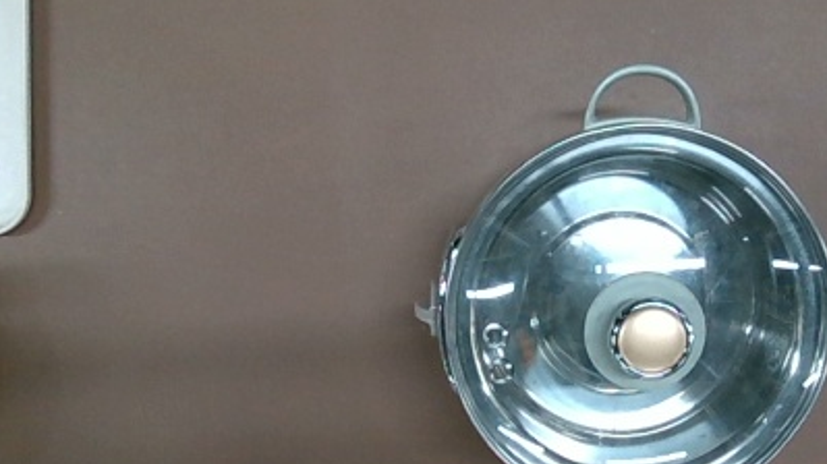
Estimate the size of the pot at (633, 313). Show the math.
Physical size ≈ 24.5 cm
Opposite edges: (500, 456), (778, 177)
Size in pixels = √((778 - 500)² + (456 - 177)²) = 394 px
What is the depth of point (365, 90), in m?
0.596
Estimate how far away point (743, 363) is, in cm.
57.0
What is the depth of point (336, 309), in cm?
62.0
